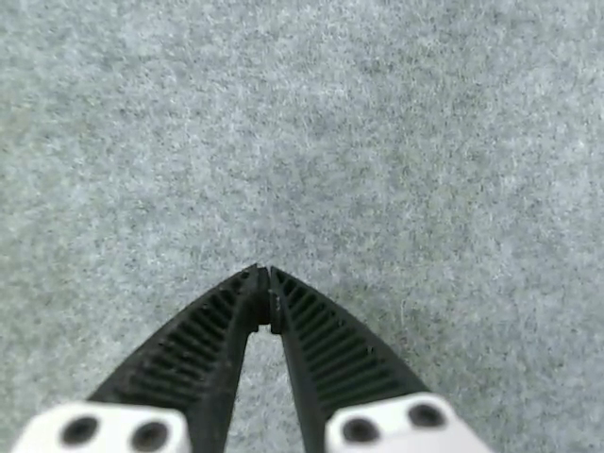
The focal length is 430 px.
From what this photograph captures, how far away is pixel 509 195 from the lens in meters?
0.17

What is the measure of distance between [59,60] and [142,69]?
2.8 cm

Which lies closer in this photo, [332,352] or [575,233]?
[332,352]

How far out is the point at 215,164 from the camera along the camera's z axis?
155 mm

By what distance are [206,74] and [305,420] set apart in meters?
0.12

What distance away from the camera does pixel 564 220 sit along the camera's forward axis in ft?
0.56

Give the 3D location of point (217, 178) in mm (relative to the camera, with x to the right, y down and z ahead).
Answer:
(-29, -15, 155)

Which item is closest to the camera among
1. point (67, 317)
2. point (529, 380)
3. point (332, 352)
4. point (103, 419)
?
point (103, 419)

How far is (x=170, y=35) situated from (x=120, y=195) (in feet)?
0.20

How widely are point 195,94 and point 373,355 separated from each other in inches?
4.33

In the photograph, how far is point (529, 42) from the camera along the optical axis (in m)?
0.17

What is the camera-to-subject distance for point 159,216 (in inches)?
5.96

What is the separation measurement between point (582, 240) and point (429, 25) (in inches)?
4.10

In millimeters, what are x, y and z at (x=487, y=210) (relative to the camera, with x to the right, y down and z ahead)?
(74, -4, 168)

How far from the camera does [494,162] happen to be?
169mm

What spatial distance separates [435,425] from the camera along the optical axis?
77 millimetres

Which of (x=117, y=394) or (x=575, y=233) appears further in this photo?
(x=575, y=233)

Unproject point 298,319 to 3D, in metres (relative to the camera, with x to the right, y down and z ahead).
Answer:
(0.001, 0.026, 0.111)

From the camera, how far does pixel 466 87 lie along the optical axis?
168mm

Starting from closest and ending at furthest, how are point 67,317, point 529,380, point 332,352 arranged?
point 332,352 → point 67,317 → point 529,380

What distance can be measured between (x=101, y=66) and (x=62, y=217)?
54 millimetres

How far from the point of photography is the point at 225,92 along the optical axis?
0.513ft
